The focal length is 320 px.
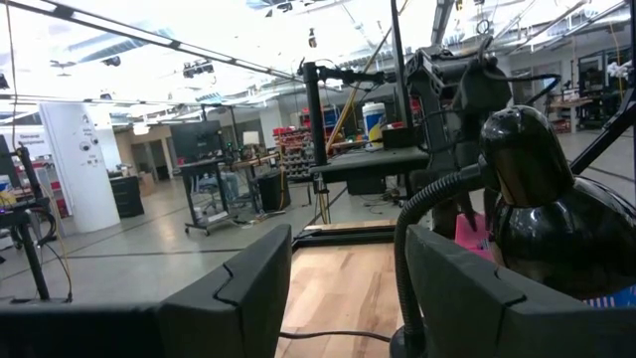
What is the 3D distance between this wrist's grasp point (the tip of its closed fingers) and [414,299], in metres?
0.293

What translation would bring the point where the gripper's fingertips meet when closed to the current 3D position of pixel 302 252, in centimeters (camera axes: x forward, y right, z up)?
(70.4, -5.6, -15.8)

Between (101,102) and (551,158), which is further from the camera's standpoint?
(101,102)

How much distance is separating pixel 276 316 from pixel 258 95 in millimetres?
5334

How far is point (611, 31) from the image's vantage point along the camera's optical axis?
14.471ft

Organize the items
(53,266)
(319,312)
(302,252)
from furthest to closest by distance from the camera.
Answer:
(53,266)
(302,252)
(319,312)

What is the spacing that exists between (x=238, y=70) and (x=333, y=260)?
4.886 meters

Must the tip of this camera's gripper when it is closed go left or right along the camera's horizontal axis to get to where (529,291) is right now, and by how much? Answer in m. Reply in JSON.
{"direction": "right", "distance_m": 0.030}

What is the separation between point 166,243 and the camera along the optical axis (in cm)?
329.4

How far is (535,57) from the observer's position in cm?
465.1

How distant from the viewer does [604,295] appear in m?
0.286

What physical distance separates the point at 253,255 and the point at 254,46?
202.96 inches

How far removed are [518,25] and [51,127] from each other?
6.358m

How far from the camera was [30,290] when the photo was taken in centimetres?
237.7

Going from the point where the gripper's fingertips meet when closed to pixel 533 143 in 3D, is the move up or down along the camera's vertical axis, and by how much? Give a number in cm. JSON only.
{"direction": "up", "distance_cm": 5.4}

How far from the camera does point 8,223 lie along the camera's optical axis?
231.2 centimetres

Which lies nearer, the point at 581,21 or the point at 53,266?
the point at 53,266

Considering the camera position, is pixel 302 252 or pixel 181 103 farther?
pixel 181 103

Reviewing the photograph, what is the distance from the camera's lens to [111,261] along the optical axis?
3124mm

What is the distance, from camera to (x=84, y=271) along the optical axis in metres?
2.976

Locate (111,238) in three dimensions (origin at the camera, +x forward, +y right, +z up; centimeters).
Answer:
(384.6, -251.9, -67.6)

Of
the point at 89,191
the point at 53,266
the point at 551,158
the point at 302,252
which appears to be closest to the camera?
the point at 551,158

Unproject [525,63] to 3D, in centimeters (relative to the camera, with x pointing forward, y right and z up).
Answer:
(468.6, 300.7, 174.8)

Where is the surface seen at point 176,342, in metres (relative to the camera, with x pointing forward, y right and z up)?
(0.036, -0.017, -0.018)

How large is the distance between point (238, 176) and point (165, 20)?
6.897 ft

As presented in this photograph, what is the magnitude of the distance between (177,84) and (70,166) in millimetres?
1861

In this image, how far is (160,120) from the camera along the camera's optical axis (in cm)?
506.0
